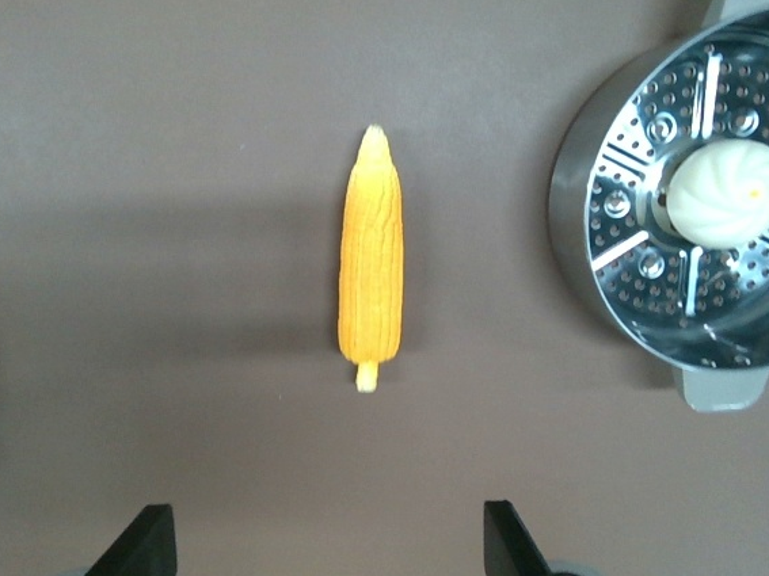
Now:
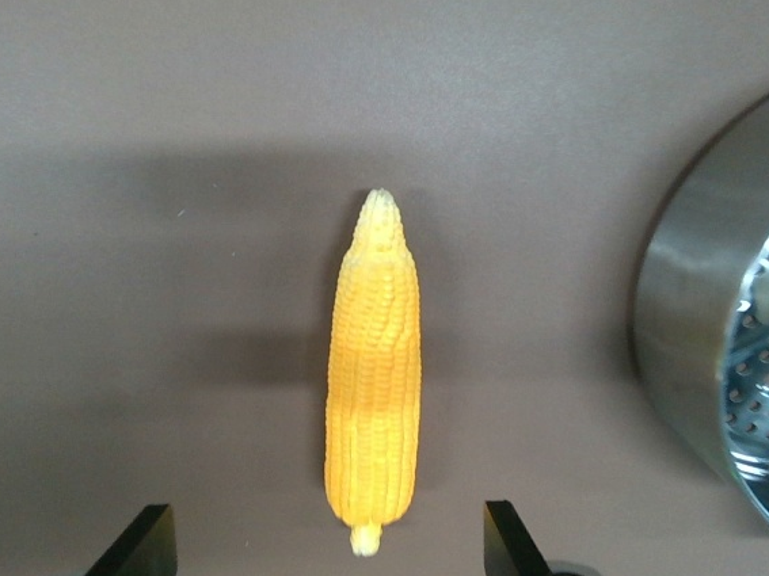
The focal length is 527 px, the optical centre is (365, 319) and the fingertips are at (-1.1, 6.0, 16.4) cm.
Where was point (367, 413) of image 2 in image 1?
[366, 274]
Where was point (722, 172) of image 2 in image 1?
[591, 113]
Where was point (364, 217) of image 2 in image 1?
[364, 143]
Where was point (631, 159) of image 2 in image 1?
[541, 107]
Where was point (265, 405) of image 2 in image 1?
[295, 285]
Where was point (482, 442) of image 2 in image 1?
[448, 314]
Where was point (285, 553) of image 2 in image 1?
[308, 404]
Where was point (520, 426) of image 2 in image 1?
[475, 301]
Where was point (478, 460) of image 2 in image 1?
[446, 327]
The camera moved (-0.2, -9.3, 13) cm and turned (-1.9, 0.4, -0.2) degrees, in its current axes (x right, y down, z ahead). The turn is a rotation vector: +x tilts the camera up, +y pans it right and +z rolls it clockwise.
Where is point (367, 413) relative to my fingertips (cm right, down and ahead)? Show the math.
Same point in image 1: (366, 274)
Lens distortion: small
Without the rotation = (366, 274) rotated by (1.9, -0.4, 0.2) degrees = (363, 256)
Disparity in y = 256 - 413 = -157 px
Pixels from centre = 256 - 319 = -63 px
Depth = (focal length × move down - pixels from centre × move ahead) / disparity = (527 × (-9.3) - (-63) × 13) / (-157) = (-4901.1 - (-819)) / (-157) = -4082.1 / (-157) = 26.0 cm
Right of the camera = (x - centre x) × depth / focal length = (367 - 365) × 26.0 / 527 = 0.1 cm
Down from the camera = (y - centre y) × depth / focal length = (413 - 319) × 26.0 / 527 = 4.6 cm
Offset = (right, down, depth) - fingertips = (0.1, 4.6, 26.0) - (-1.1, 6.0, 16.4) = (1.2, -1.4, 9.6) cm
Would the fingertips close on that exact spot? no
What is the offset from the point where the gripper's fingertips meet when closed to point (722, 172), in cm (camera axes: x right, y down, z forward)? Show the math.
Same point in image 1: (591, 113)
Lens distortion: small
Without the rotation = (591, 113) rotated by (1.9, -0.4, 0.2) degrees = (590, 94)
Disparity in x = 590 - 722 = -132 px
Pixels from centre = 590 - 365 = 225 px
Depth = (focal length × move right - pixels from centre × move ahead) / disparity = (527 × (-0.2) - 225 × 13) / (-132) = (-105.4 - 2925) / (-132) = -3030.4 / (-132) = 23.0 cm
Right of the camera ≈ 15.8 cm
Down from the camera ≈ -6.5 cm
Offset = (right, down, depth) - fingertips = (15.8, -6.5, 23.0) - (-1.1, 6.0, 16.4) = (16.9, -12.5, 6.6) cm
Would the fingertips close on that exact spot? no
